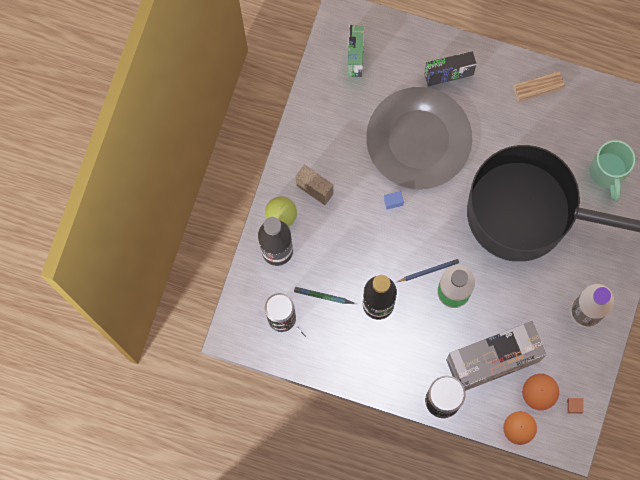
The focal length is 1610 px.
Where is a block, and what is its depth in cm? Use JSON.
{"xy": [393, 200], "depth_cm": 301.1}
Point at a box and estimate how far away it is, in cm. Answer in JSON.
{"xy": [450, 68], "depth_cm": 302.0}
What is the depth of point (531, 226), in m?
3.027
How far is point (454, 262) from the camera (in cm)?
301.0
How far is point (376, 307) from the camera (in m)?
2.863
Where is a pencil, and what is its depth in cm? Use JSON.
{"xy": [429, 270], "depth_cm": 300.8}
